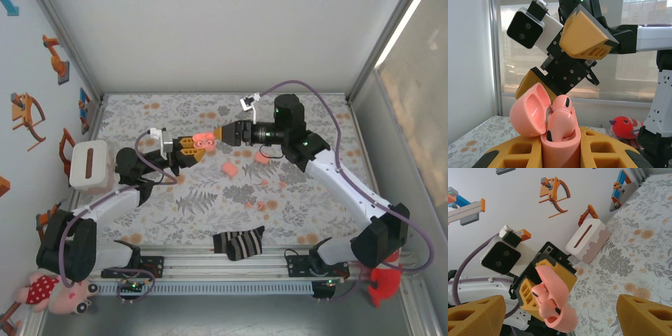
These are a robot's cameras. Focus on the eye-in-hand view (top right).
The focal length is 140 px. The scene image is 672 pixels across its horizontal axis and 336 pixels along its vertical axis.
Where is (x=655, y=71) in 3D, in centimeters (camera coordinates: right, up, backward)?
(52.7, 7.0, -74.4)

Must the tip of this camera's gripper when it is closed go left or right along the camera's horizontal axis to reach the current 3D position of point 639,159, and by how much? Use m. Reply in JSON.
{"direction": "right", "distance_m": 0.032}

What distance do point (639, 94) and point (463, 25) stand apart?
0.973m

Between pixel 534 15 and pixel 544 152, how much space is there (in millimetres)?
176

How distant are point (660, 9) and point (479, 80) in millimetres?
1007

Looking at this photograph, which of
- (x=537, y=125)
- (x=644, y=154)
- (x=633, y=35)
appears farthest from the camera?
(x=644, y=154)

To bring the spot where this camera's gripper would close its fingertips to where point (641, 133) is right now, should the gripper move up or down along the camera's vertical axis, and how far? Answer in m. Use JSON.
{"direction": "down", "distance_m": 0.127}

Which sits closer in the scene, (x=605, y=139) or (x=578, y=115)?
(x=605, y=139)

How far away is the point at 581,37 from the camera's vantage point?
11.0 centimetres

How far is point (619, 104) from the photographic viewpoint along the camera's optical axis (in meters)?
0.786

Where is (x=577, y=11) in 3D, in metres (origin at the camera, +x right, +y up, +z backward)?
(0.017, 0.065, -0.122)

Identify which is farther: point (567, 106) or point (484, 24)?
point (484, 24)

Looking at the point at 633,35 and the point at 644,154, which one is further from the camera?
the point at 644,154

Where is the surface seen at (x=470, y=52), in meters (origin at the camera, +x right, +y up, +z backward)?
(-0.438, 0.156, -0.678)

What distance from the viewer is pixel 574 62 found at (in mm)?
193

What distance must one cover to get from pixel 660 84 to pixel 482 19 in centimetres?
86.7

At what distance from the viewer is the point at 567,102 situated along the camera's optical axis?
0.091 m

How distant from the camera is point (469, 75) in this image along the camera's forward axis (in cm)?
68.4

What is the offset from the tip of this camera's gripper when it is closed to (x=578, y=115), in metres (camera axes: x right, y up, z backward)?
(0.123, -0.158, -0.757)

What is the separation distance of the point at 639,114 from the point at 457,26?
1027 millimetres

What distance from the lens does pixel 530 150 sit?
70 mm

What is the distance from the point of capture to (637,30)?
0.906 ft

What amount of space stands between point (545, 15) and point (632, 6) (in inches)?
27.89

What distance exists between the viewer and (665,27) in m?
0.316

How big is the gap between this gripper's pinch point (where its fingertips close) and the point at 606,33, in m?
0.096

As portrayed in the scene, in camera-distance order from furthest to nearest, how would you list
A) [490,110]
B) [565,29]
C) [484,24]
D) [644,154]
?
[490,110]
[484,24]
[644,154]
[565,29]

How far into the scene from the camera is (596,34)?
0.113m
